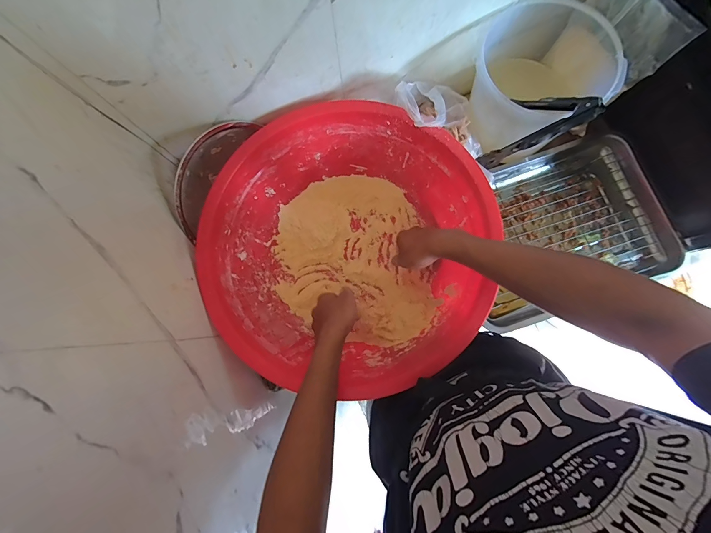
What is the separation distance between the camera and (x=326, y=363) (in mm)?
389

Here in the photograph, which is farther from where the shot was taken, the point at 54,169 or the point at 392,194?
the point at 392,194

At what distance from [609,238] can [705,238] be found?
0.126 m

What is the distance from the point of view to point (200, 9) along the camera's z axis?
1.121 feet

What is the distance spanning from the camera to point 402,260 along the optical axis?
49.7cm

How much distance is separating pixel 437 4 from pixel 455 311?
44.5 centimetres

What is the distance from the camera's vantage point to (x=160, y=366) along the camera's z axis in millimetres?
341

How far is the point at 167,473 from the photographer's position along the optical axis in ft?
0.987

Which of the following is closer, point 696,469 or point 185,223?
point 696,469

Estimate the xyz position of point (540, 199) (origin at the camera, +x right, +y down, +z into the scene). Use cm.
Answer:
(36.2, -13.2, 61.6)

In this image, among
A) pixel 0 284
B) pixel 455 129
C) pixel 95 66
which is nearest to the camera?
pixel 0 284

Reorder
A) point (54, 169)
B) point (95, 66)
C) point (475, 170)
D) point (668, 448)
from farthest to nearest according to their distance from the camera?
point (475, 170)
point (95, 66)
point (54, 169)
point (668, 448)

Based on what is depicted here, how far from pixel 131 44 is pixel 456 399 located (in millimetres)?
535

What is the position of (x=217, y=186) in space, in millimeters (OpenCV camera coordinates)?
(-210, -123, 490)

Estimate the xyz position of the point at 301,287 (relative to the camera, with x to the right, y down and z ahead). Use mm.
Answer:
(-105, 40, 622)

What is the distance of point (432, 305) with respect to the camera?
22.10 inches

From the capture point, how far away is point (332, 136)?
21.64 inches

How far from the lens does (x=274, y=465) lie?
30.7 centimetres

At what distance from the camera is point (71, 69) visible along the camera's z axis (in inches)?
13.78

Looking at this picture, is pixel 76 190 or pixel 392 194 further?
pixel 392 194

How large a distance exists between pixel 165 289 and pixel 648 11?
76.3 cm

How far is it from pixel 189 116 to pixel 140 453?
42.8cm

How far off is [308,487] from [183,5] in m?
0.489
